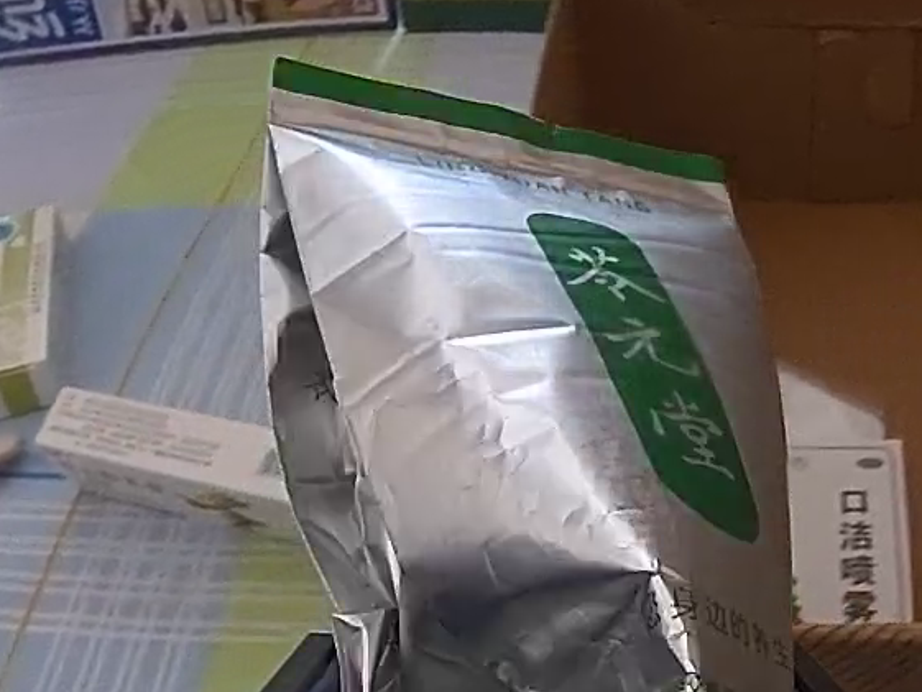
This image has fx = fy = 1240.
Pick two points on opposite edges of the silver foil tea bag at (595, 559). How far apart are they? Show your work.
Actual span ≈ 5.1 cm
Endpoints: (311, 553), (791, 564)
Span in pixels = √((791 - 311)² + (564 - 553)²) = 480 px
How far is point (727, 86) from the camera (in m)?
0.504
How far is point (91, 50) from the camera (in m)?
0.713
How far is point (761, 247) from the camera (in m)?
0.520
